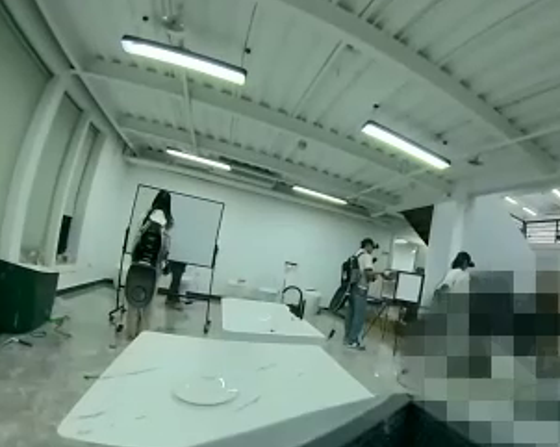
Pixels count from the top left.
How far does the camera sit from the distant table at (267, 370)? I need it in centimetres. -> Its depth is about 85.5 centimetres.
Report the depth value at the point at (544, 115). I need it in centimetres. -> I'd estimate 178.2 centimetres.
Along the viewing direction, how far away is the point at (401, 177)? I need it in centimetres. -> Estimated at 416.2 centimetres.
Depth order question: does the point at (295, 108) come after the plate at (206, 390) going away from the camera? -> Yes.
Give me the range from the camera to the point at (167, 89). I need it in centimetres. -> Roughly 341.4 centimetres.
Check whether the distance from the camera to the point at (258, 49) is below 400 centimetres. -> Yes.
